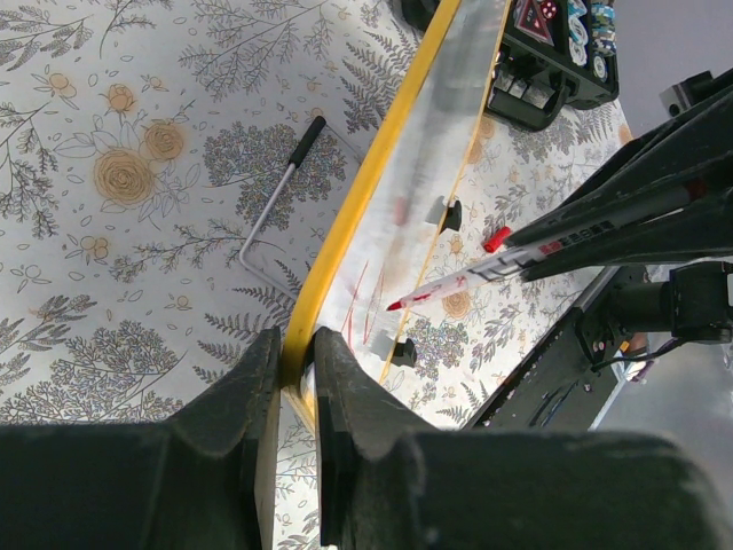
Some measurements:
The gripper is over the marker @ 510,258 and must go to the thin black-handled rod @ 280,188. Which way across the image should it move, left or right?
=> Left.
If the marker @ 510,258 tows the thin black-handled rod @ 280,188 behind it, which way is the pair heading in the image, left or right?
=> Right.
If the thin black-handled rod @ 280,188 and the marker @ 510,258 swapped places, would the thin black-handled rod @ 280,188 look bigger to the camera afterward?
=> Yes.
